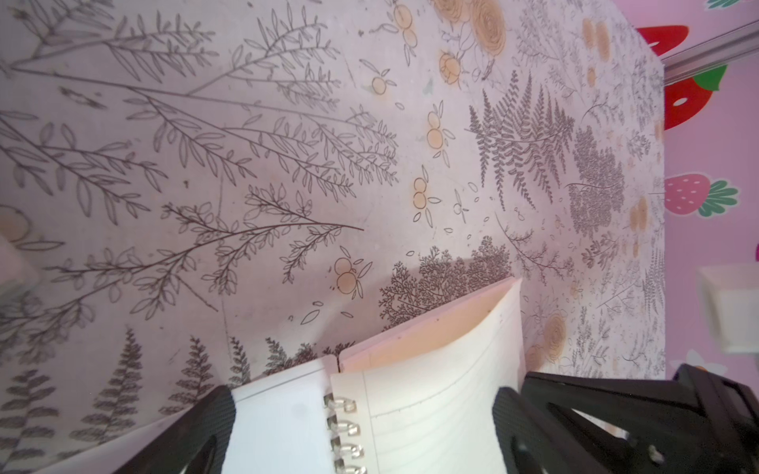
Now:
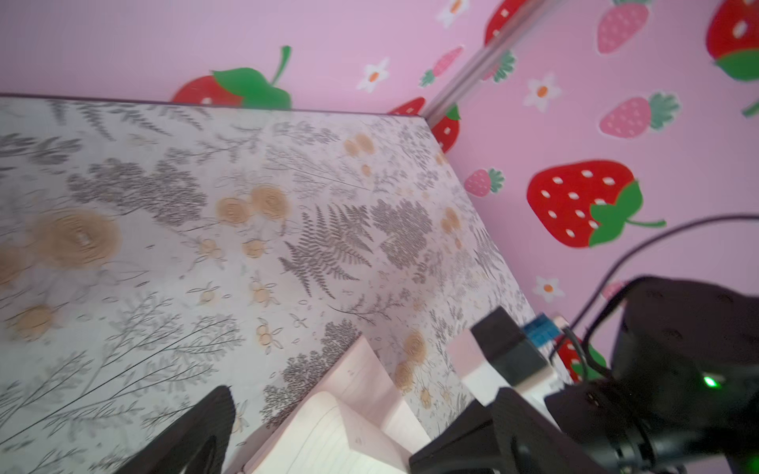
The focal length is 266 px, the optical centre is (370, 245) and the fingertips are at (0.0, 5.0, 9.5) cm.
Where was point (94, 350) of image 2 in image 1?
[225, 42]
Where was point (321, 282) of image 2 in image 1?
[499, 178]
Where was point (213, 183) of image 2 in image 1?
out of view
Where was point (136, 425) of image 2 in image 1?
[240, 193]
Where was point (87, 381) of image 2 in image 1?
[201, 80]
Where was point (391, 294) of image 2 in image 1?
[557, 254]
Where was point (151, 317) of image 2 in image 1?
[308, 58]
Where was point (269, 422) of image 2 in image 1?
[385, 310]
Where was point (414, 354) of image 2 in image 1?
[550, 344]
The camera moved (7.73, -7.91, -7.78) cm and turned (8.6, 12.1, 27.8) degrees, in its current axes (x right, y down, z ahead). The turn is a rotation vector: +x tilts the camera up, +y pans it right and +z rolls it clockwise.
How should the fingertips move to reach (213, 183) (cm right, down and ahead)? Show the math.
Match in image 1: out of view, so can't triangulate
Estimated depth: about 25.0 cm
Right of the camera: about -14.7 cm
Down from the camera: about -5.5 cm
Offset = (right, down, depth) - fingertips = (-14.7, -5.5, 25.0) - (0.0, 5.0, 9.5) = (-14.7, -10.5, 15.5) cm
Is that point where the fingertips would close? no
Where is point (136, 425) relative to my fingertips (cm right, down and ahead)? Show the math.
Match in image 1: (240, 193)
Lens distortion: small, but non-square pixels can throw off triangulation
Estimated depth: about 16.3 cm
Right of the camera: about -14.4 cm
Down from the camera: about 10.4 cm
Offset = (right, down, depth) - fingertips = (-14.4, 10.4, 16.3) - (0.0, 5.0, 9.5) = (-14.4, 5.4, 6.8) cm
Is that point where the fingertips would close? no
